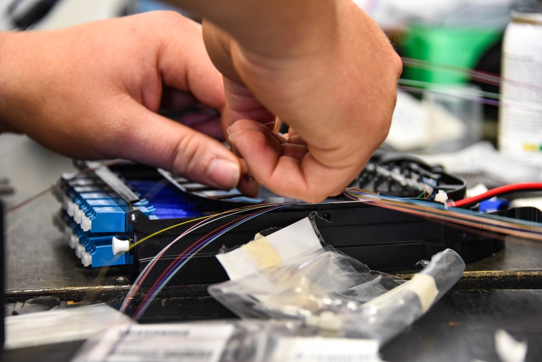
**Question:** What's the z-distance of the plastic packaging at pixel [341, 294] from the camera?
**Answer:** Around 46.8 centimeters

